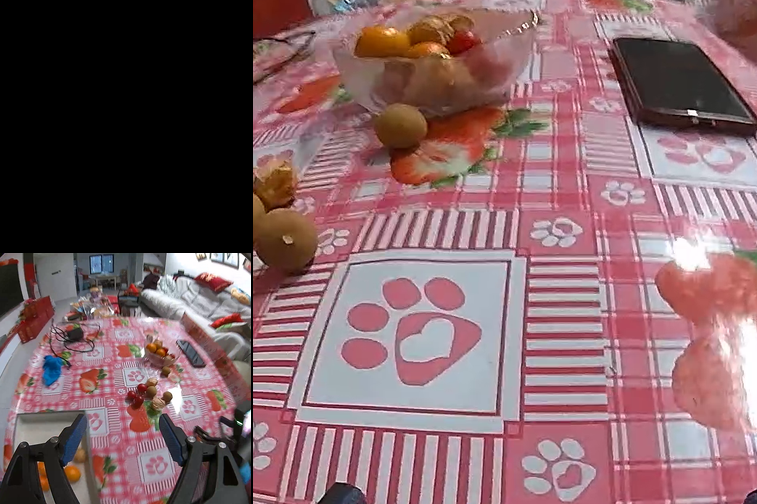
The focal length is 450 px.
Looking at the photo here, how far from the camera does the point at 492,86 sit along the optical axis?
248mm

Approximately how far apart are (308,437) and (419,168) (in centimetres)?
13.9

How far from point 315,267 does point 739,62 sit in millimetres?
365

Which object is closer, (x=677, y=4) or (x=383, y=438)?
(x=383, y=438)

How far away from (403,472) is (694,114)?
231mm

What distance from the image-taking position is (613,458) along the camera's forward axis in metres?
0.108

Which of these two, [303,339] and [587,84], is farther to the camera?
[587,84]

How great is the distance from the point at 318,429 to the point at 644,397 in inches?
3.92

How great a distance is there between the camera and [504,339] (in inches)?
5.50

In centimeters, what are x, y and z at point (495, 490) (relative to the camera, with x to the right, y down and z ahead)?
(-0.4, 6.1, 10.4)

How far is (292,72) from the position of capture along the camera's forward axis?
0.398m

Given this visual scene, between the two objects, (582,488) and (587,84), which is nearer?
(582,488)

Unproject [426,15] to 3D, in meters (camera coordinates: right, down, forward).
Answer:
(-0.059, -0.175, 0.290)

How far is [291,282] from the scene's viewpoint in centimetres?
17.0

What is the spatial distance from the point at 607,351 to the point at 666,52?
0.280 metres

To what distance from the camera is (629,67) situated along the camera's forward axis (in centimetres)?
28.7

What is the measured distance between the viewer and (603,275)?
0.514 feet

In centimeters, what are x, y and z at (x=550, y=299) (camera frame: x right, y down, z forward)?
(1.5, 1.6, 15.0)

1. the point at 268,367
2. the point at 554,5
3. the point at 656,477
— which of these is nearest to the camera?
the point at 656,477

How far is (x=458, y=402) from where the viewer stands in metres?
0.124

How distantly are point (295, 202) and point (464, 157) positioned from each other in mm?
89

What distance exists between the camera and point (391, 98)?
0.243 metres

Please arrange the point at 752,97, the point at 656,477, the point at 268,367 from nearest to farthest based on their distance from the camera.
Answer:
the point at 656,477 → the point at 268,367 → the point at 752,97
